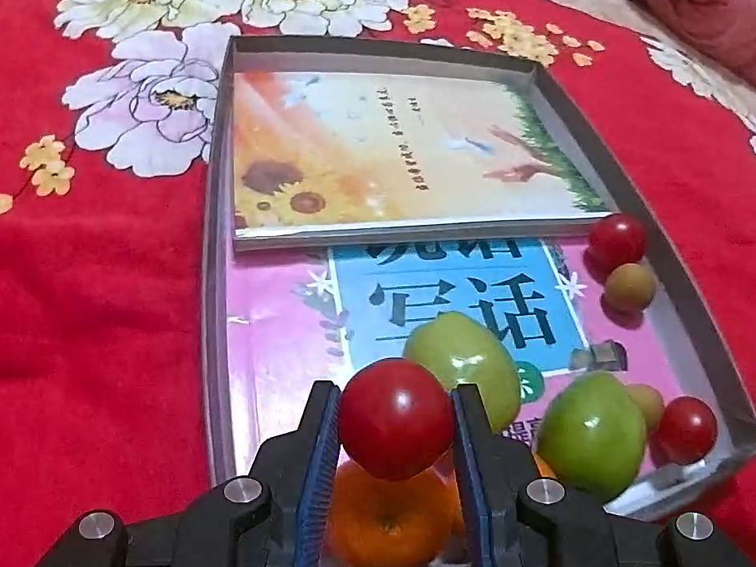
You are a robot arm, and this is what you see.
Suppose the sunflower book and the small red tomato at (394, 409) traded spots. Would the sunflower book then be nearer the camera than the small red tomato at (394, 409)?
yes

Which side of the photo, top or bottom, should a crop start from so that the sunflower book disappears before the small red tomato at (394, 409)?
top

